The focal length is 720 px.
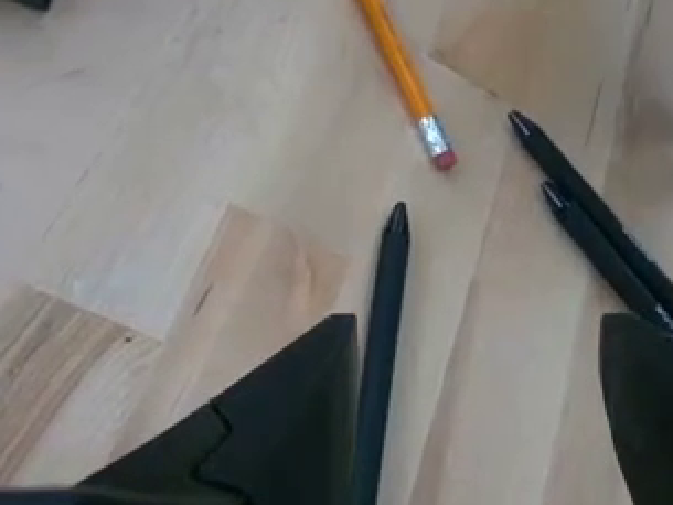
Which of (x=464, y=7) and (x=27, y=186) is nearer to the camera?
(x=27, y=186)

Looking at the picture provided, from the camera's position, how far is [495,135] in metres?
0.276

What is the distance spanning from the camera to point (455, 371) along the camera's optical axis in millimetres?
240

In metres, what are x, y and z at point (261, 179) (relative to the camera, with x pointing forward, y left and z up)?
(0.238, 0.024, 0.024)

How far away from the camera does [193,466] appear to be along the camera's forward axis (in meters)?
0.064

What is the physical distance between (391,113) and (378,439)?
11.7 cm

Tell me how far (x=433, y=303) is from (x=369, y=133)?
0.065m

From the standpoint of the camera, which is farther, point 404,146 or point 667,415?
point 404,146

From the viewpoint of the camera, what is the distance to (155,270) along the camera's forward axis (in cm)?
21.8

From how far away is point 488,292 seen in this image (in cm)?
25.3

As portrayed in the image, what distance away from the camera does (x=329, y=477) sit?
8.7 cm

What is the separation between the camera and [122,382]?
206 mm

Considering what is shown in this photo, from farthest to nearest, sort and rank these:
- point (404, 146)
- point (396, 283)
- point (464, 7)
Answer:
point (464, 7) > point (404, 146) > point (396, 283)

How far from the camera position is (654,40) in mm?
325

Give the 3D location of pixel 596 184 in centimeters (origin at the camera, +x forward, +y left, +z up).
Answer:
(28.6, -10.8, 2.8)

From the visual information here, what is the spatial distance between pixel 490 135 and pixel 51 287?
0.164 m

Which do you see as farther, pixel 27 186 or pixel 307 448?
pixel 27 186

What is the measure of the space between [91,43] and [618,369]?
0.199 meters

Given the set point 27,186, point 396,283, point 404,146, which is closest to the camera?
point 27,186

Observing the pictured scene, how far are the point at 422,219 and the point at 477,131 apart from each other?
47mm

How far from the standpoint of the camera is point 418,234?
25.1 cm

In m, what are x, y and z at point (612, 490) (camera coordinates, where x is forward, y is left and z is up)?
(0.245, -0.097, -0.084)

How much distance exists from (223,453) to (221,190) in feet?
0.563
